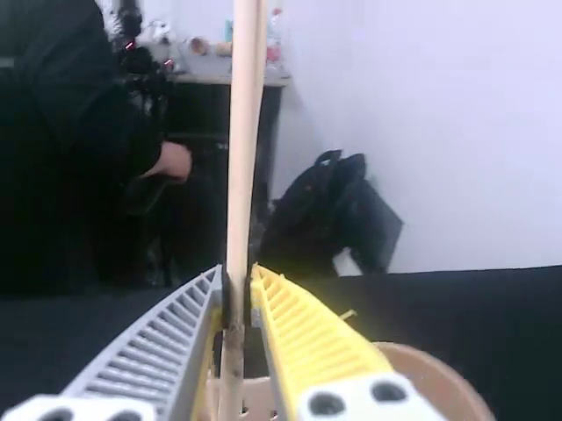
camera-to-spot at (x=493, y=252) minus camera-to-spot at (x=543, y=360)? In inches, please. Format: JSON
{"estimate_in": 11.6}
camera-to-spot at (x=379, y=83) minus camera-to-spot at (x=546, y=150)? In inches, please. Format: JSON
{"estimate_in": 17.5}
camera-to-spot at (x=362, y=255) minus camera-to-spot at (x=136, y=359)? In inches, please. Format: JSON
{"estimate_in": 42.5}
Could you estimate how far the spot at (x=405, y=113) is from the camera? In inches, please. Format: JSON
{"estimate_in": 38.8}
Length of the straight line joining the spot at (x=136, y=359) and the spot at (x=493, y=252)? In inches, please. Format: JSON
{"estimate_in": 31.5}
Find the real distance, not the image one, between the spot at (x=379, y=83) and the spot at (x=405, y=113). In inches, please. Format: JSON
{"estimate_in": 5.8}
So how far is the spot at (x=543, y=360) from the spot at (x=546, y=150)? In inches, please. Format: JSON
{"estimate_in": 13.6}
